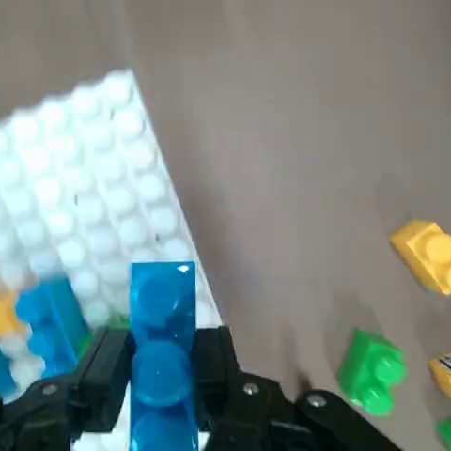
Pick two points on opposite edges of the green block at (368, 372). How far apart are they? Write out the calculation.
Actual span: about 5.7 cm
Edges: (343, 362), (396, 383)
Apparent span = sqrt((396 - 343)^2 + (383 - 362)^2) = 57 px
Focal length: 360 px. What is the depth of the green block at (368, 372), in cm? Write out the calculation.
Depth = focal length * actual span / apparent span = 360 * 5.7 / 57 = 36.0 cm
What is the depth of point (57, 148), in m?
0.338
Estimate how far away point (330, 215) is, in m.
0.365
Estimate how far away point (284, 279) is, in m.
0.374
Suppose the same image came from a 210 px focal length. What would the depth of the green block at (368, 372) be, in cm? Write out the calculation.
Depth = focal length * actual span / apparent span = 210 * 5.7 / 57 = 21.0 cm
